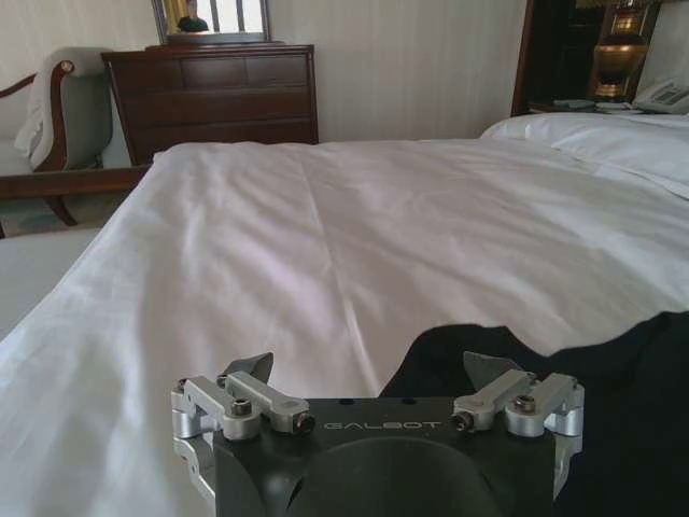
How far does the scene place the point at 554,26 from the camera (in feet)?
9.474

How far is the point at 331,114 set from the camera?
3081 millimetres

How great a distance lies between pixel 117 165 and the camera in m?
2.865

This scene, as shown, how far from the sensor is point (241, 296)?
0.498m

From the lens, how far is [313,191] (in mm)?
804

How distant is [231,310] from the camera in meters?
0.472

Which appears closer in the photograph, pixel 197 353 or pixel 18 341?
pixel 197 353

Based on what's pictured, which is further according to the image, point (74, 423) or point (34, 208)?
point (34, 208)

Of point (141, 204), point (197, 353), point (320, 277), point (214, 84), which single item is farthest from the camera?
point (214, 84)

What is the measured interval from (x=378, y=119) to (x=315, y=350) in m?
3.003

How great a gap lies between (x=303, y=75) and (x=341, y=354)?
8.009ft

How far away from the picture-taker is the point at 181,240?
25.78 inches

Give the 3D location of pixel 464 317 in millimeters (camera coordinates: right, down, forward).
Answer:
(124, 56, 448)

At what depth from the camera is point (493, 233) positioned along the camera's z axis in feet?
2.081

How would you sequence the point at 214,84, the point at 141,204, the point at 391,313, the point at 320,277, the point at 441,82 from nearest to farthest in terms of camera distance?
1. the point at 391,313
2. the point at 320,277
3. the point at 141,204
4. the point at 214,84
5. the point at 441,82

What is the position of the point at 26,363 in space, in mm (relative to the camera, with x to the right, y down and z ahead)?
(-312, 96, 409)

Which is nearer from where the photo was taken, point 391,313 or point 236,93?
point 391,313

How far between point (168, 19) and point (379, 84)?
1431 millimetres

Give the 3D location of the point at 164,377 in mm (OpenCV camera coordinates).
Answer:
(-161, 100, 373)

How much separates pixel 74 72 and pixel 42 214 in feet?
3.061

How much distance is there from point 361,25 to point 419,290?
9.445 feet

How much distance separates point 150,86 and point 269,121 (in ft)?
2.244

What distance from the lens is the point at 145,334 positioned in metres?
0.430
